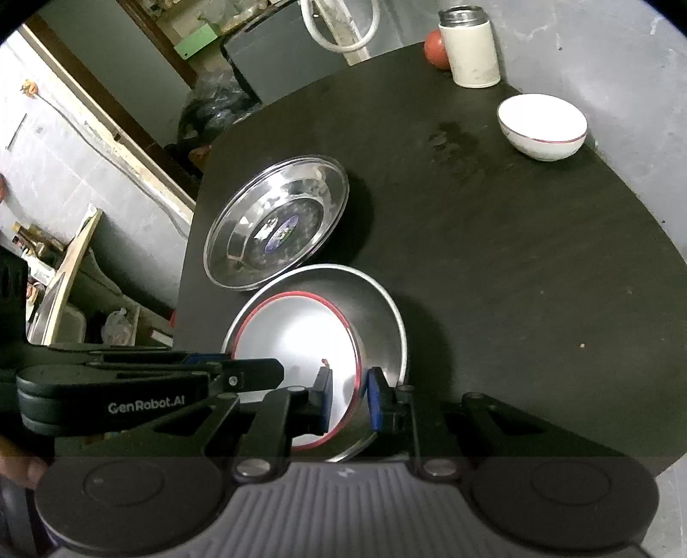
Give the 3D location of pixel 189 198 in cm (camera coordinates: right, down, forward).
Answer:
(-55.5, -34.8, 97.8)

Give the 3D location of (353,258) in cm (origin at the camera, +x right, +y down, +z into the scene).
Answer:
(0.4, -3.3, 26.5)

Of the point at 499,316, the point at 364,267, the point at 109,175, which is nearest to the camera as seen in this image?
the point at 499,316

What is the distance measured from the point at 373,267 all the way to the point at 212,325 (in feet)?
0.558

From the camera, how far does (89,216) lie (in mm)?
823

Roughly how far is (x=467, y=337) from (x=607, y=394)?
0.339 feet

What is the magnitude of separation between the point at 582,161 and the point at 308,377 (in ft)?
0.965

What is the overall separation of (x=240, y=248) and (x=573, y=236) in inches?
12.03

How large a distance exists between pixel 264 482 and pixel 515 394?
0.545 feet

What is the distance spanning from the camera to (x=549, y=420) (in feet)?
0.494

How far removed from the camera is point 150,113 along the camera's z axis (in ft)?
4.886

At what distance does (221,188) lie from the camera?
0.432 m

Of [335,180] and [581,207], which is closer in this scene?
[581,207]

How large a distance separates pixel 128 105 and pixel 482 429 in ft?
7.486

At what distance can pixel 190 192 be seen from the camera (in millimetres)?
998

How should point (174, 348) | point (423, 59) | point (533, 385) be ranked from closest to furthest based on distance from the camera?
1. point (533, 385)
2. point (174, 348)
3. point (423, 59)

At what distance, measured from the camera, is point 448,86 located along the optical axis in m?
0.341

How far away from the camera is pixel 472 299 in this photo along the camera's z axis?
20.7 centimetres

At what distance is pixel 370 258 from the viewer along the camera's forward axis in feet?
0.846

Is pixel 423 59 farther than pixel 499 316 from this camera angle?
Yes

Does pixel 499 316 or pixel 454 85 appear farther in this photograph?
pixel 454 85

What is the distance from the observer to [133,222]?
0.920m

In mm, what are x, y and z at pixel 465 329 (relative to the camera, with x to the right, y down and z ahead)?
(77, 20, 199)
